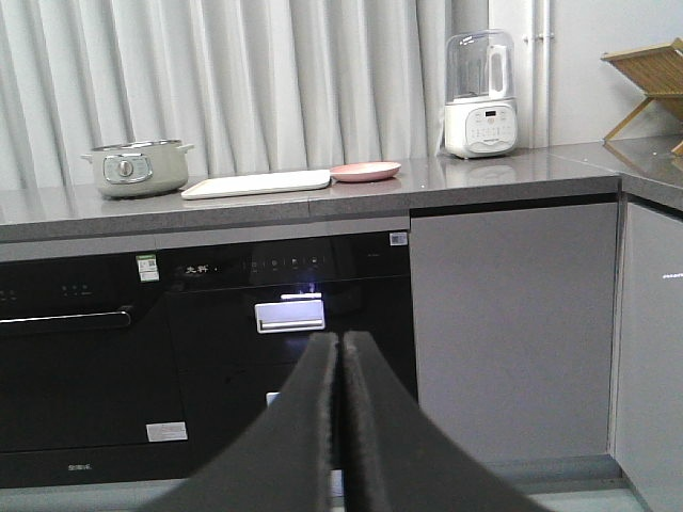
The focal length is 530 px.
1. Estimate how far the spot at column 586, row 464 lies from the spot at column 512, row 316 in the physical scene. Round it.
47 cm
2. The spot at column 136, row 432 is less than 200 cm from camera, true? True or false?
True
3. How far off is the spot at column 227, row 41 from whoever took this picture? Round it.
172 cm
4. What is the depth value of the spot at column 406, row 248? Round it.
122 cm
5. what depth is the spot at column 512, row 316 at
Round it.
126 cm
